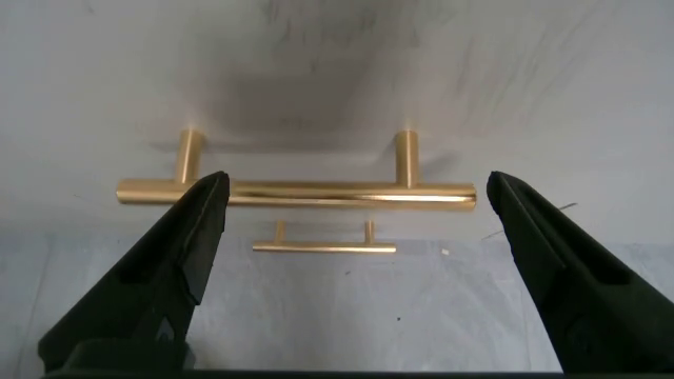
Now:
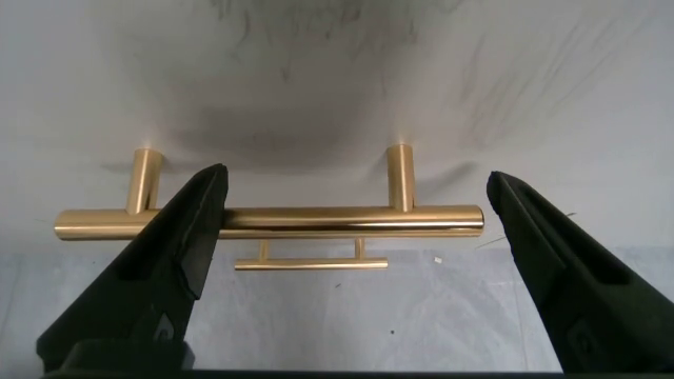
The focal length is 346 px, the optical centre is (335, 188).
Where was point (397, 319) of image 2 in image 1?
[404, 307]
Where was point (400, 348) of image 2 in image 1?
[406, 335]
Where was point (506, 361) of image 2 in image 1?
[508, 351]
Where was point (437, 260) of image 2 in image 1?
[444, 252]
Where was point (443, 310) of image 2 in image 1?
[449, 300]
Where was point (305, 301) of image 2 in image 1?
[316, 287]
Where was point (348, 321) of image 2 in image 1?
[356, 307]
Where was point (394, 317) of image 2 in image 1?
[401, 305]
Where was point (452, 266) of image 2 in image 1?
[458, 258]
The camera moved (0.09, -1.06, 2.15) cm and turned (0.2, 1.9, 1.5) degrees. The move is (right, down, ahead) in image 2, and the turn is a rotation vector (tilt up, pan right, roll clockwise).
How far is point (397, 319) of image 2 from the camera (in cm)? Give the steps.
In image 1: (404, 307)
Lens distortion: small
With the camera's turn undone = (404, 307) rotated by (-0.2, -1.9, -1.5) degrees = (395, 306)
Shift in y = 306 − 319 = -13 px
Pixels from centre = 306 − 188 = 118 px
Depth = (focal length × move down − pixels from centre × move ahead) / shift = (346 × (-1.06) − 118 × 2.15) / (-13) = (-366.76 − 253.7) / (-13) = -620.46 / (-13) = 47.7 cm
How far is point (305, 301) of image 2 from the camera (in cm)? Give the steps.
In image 1: (316, 287)
Lens distortion: small
With the camera's turn undone = (316, 287) rotated by (-0.2, -1.9, -1.5) degrees = (307, 289)
Shift in y = 289 − 301 = -12 px
Pixels from centre = 289 − 188 = 101 px
Depth = (focal length × move down − pixels from centre × move ahead) / shift = (346 × (-1.06) − 101 × 2.15) / (-12) = (-366.76 − 217.15) / (-12) = -583.91 / (-12) = 48.7 cm
